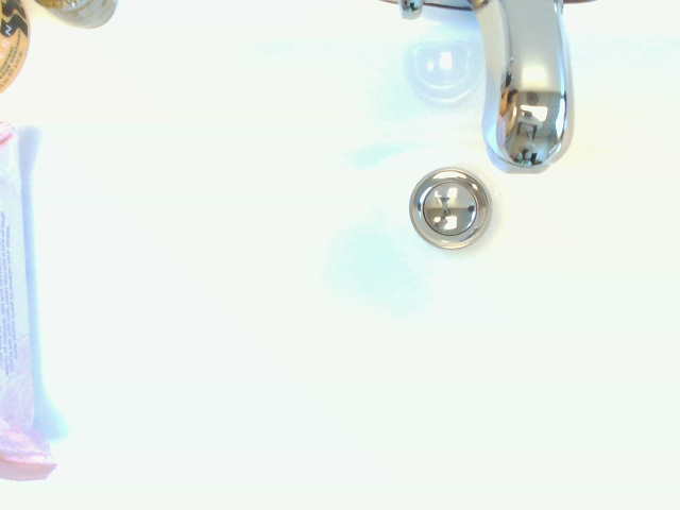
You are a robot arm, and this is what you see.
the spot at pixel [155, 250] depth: 52.8 centimetres
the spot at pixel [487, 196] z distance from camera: 50.3 centimetres
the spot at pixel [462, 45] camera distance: 52.1 centimetres
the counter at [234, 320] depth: 51.9 centimetres
